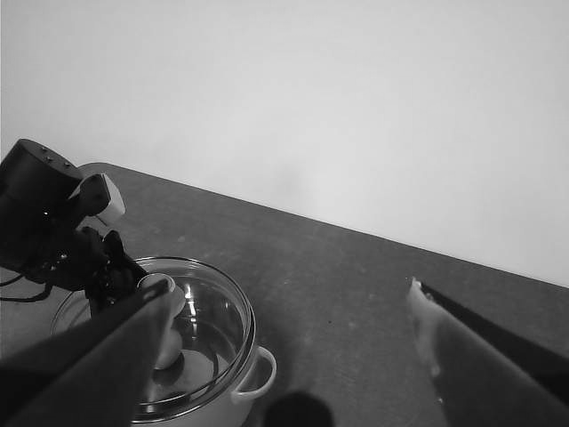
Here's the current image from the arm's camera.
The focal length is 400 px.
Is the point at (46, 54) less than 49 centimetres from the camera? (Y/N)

N.

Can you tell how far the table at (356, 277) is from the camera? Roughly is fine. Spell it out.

Eighty-one centimetres.

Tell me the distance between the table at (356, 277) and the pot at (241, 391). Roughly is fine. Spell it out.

Forty centimetres.

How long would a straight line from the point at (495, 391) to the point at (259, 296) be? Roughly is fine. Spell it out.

Sixty-eight centimetres.

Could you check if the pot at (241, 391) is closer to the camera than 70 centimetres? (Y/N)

Y.

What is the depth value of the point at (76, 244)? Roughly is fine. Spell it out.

Forty-one centimetres.

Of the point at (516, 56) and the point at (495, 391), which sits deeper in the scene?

The point at (516, 56).

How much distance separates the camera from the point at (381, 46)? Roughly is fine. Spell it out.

Seventy-two centimetres.

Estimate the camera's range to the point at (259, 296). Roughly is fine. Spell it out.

Seventy-five centimetres.

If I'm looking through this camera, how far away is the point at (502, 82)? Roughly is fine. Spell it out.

Sixty-eight centimetres.

